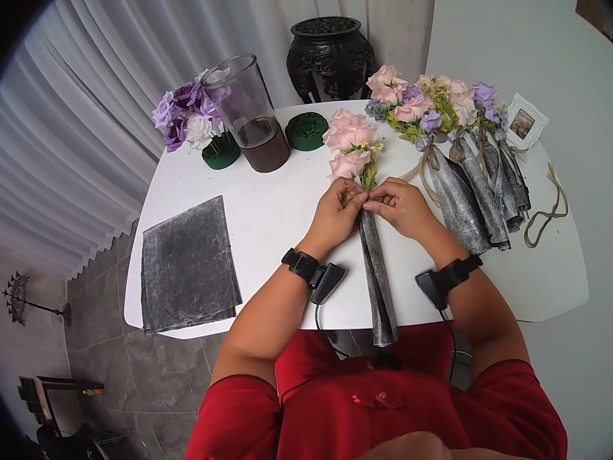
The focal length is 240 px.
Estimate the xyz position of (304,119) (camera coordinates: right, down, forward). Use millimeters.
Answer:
(-9, -258, 508)

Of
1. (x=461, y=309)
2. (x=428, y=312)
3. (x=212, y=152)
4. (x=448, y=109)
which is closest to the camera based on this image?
(x=461, y=309)

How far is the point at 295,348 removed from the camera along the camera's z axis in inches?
20.87

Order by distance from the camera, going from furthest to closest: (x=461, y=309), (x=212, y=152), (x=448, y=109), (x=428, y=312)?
(x=212, y=152) > (x=448, y=109) > (x=428, y=312) > (x=461, y=309)

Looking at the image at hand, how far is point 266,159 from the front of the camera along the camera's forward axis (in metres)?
0.47

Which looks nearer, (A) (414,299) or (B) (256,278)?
(A) (414,299)

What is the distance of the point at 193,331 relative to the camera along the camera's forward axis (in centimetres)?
40.6

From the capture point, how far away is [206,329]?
15.86 inches

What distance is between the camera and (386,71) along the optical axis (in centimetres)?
42.4

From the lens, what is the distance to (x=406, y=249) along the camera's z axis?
15.51 inches

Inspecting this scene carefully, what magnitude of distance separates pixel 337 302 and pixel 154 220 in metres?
0.50

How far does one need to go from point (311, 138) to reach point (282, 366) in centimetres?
54.2

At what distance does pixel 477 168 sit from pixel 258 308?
488 millimetres

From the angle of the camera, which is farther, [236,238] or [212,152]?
[212,152]

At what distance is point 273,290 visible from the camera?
1.120ft

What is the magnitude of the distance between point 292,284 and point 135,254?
0.48m

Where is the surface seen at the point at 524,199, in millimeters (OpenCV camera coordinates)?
(457, -71, 336)

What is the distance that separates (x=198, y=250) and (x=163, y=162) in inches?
14.10

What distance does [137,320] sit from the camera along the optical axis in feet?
1.43

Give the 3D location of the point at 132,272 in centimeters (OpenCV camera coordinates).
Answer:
(-46.5, 10.5, 49.1)

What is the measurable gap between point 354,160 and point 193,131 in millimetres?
320

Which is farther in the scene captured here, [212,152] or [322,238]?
[212,152]

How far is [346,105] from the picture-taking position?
1.801ft
